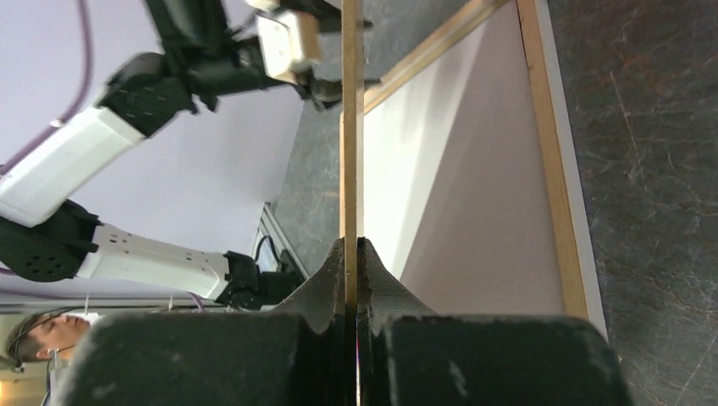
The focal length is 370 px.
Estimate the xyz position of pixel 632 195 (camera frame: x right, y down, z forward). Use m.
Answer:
(0.184, -0.006, 0.243)

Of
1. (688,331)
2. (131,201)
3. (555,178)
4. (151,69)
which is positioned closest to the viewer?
(688,331)

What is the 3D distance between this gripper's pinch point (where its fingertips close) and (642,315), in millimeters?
206

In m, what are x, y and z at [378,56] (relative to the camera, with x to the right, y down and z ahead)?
(0.033, -0.224, 0.553)

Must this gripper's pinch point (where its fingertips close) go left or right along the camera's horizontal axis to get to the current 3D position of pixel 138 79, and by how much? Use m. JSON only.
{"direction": "left", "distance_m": 0.217}

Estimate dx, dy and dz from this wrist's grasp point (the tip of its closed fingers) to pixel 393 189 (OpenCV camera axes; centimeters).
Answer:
(4.8, -3.5, 32.7)

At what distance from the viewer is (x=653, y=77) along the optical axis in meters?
0.242

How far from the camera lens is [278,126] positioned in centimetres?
87.3

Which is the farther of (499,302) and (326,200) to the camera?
(326,200)

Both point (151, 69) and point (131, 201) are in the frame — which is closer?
point (151, 69)

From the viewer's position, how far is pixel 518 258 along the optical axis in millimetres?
310

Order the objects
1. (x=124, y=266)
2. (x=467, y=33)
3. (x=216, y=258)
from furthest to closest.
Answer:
(x=216, y=258) → (x=124, y=266) → (x=467, y=33)

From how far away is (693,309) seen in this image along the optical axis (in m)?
0.210

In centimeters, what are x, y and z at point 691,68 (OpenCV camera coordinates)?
(20.7, -8.4, 22.6)

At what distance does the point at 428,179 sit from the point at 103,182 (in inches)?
27.75

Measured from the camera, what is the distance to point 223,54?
36.3 centimetres

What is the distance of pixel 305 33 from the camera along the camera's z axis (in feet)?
0.991

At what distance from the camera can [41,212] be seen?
0.416 m

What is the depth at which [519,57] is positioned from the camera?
1.097 ft

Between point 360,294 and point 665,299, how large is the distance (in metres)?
0.233

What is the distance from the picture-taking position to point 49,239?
0.435m

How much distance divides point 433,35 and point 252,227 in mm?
679

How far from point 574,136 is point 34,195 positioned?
21.38 inches

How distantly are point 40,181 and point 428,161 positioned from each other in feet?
1.417

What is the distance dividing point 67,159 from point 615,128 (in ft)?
1.701

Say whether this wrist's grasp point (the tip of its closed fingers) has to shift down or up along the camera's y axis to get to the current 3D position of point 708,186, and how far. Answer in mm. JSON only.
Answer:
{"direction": "up", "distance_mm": 27}

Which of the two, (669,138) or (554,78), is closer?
(669,138)
